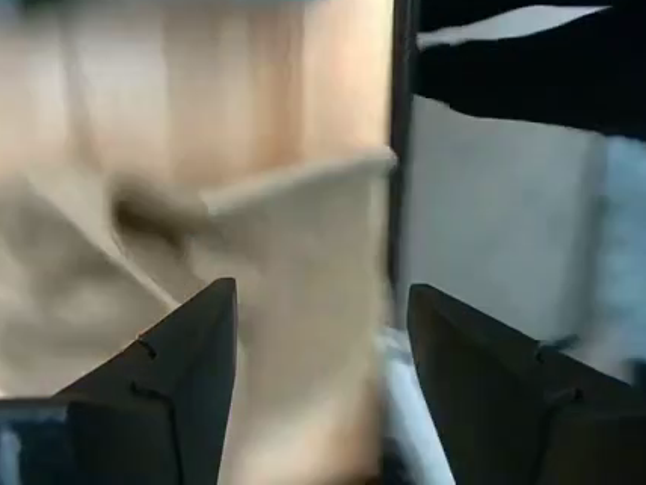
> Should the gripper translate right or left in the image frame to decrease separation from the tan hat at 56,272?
left
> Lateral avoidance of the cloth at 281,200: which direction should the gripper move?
right
